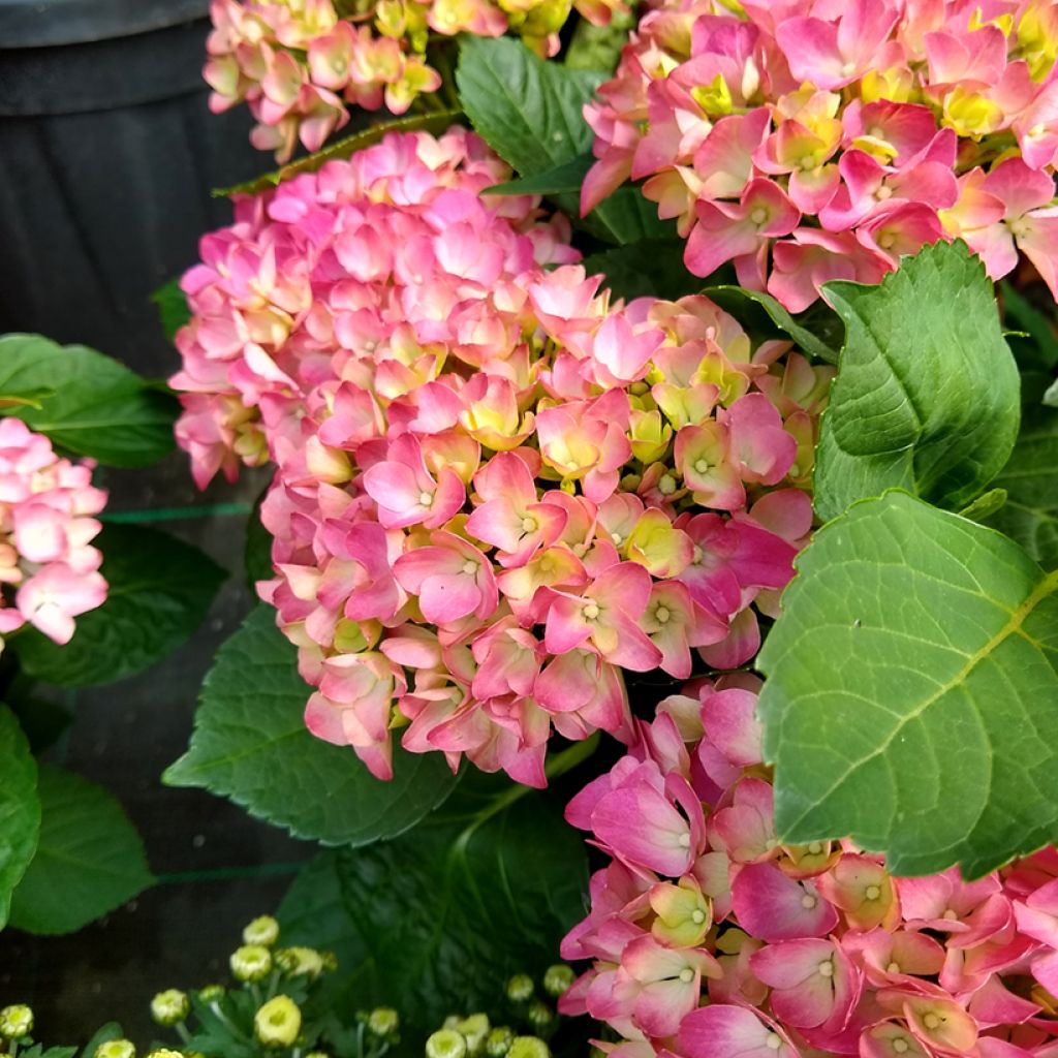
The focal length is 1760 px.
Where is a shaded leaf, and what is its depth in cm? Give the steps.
Location: (290, 755)
Edges: (204, 688), (408, 828)
Span in the image = sqrt((408 - 204)^2 + (828 - 688)^2) = 247 px
True span ≈ 6.3 cm
Distance from the camera = focal length * true span / span in the image = 1760 * 6.3 / 247 = 44.9 cm
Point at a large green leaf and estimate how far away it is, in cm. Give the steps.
Location: (450, 900)
Edges: (317, 940), (580, 839)
Span in the image = sqrt((580 - 317)^2 + (940 - 839)^2) = 282 px
True span ≈ 7.7 cm
Distance from the camera = focal length * true span / span in the image = 1760 * 7.7 / 282 = 48.1 cm
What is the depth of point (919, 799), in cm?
33.1
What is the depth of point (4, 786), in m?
0.463
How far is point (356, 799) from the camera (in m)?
0.447
